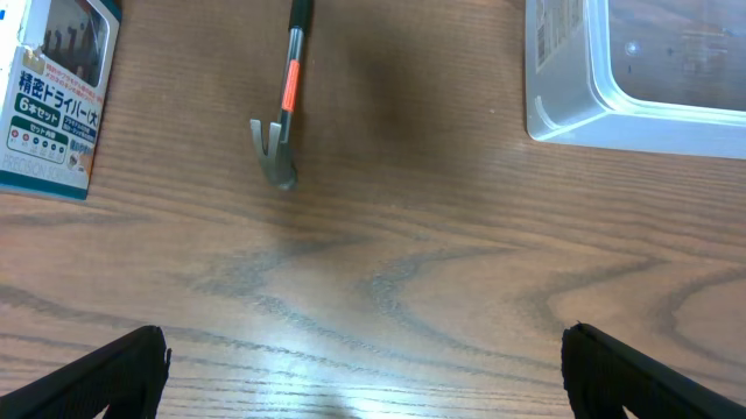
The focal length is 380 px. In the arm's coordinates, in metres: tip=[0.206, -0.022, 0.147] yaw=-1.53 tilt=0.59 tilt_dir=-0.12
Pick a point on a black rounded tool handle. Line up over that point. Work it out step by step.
Black rounded tool handle: at (298, 23)
Where the gripper would land: (349, 289)
Offset right in the picture ≈ -0.038 m
Offset up in the picture ≈ 0.176 m
Picture right, in the arm's axes = (cos(yaw), sin(yaw)) = (cos(-1.53), sin(-1.53)) = (0.041, -0.999)
Picture up, in the arm's axes = (-sin(yaw), cos(yaw)) = (0.999, 0.041)
Move = offset right * picture right + offset up * picture up = -0.038 * (0.041, -0.999) + 0.176 * (0.999, 0.041) = (0.174, 0.045) m
Target = tip + move = (0.206, -0.022) + (0.174, 0.045) = (0.380, 0.023) m
Length of the move = sqrt(0.174^2 + 0.045^2) = 0.180 m
Lined up to begin with (within 0.02 m)? 0.180 >= 0.02, so no
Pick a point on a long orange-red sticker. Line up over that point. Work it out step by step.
Long orange-red sticker: at (294, 71)
Where the gripper would land: (349, 289)
Offset right in the picture ≈ -0.038 m
Offset up in the picture ≈ 0.138 m
Picture right, in the arm's axes = (cos(yaw), sin(yaw)) = (cos(-1.53), sin(-1.53)) = (0.041, -0.999)
Picture up, in the arm's axes = (-sin(yaw), cos(yaw)) = (0.999, 0.041)
Move = offset right * picture right + offset up * picture up = -0.038 * (0.041, -0.999) + 0.138 * (0.999, 0.041) = (0.136, 0.044) m
Target = tip + move = (0.206, -0.022) + (0.136, 0.044) = (0.342, 0.022) m
Length of the move = sqrt(0.136^2 + 0.044^2) = 0.143 m
Lined up to begin with (within 0.02 m)? 0.143 >= 0.02, so no
